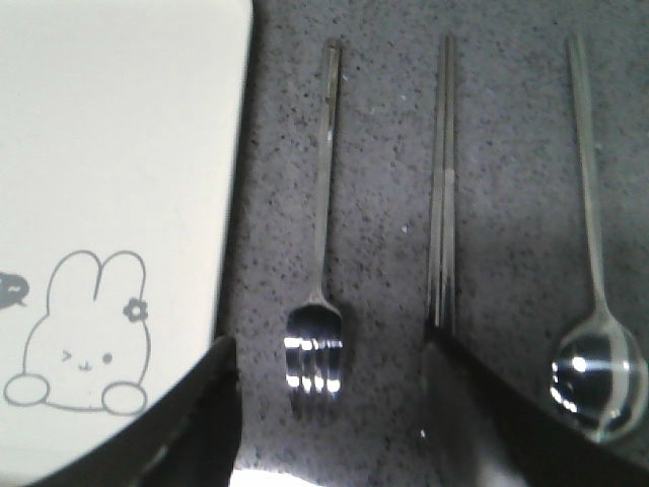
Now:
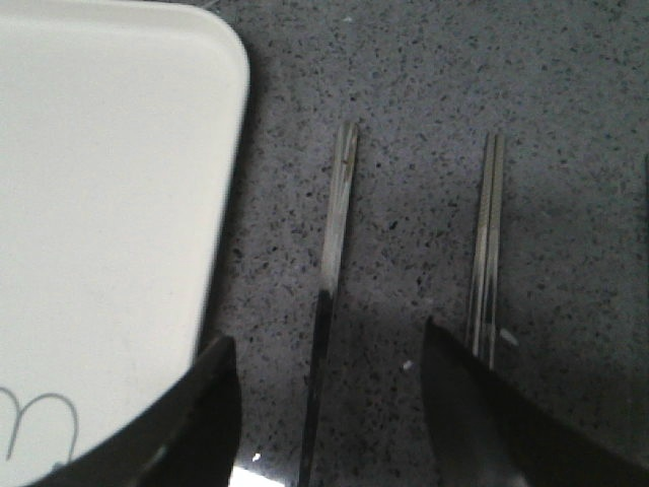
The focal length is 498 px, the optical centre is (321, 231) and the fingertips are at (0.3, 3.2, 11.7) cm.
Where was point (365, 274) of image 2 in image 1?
[353, 148]
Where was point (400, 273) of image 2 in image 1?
[380, 145]
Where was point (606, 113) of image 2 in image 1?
[533, 11]
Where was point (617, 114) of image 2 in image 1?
[541, 11]
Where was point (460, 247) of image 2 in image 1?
[425, 120]
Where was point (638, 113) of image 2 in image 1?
[558, 9]
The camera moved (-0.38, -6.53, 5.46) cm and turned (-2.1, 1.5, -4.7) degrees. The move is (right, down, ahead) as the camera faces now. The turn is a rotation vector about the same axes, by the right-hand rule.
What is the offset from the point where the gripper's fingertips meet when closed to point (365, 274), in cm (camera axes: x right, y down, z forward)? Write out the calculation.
In image 1: (353, 148)
Lens distortion: small
Without the rotation = (353, 148) rotated by (2.1, -1.5, 4.7) degrees = (348, 132)
Shift in y = 132 - 274 = -142 px
Pixels from centre = 132 - 231 = -99 px
Depth = (focal length * move down - pixels from centre * move ahead) / shift = (498 * (-6.53) - (-99) * 5.46) / (-142) = (-3251.94 - (-540.54)) / (-142) = -2711.4 / (-142) = 19.1 cm
Right of the camera = (x - centre x) * depth / focal length = (365 - 321) * 19.1 / 498 = 1.7 cm
Down from the camera = (y - centre y) * depth / focal length = (274 - 231) * 19.1 / 498 = 1.6 cm
Offset = (right, down, depth) - fingertips = (1.7, 1.6, 19.1) - (0.3, 3.2, 11.7) = (1.4, -1.6, 7.4) cm
Between the fingers? no
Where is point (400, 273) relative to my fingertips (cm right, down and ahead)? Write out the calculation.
In image 1: (380, 145)
Lens distortion: small
Without the rotation = (380, 145) rotated by (2.1, -1.5, 4.7) degrees = (375, 131)
Shift in y = 131 - 273 = -142 px
Pixels from centre = 131 - 231 = -100 px
Depth = (focal length * move down - pixels from centre * move ahead) / shift = (498 * (-6.53) - (-100) * 5.46) / (-142) = (-3251.94 - (-546)) / (-142) = -2705.94 / (-142) = 19.1 cm
Right of the camera = (x - centre x) * depth / focal length = (400 - 321) * 19.1 / 498 = 3.0 cm
Down from the camera = (y - centre y) * depth / focal length = (273 - 231) * 19.1 / 498 = 1.6 cm
Offset = (right, down, depth) - fingertips = (3.0, 1.6, 19.1) - (0.3, 3.2, 11.7) = (2.7, -1.6, 7.4) cm
Between the fingers? no
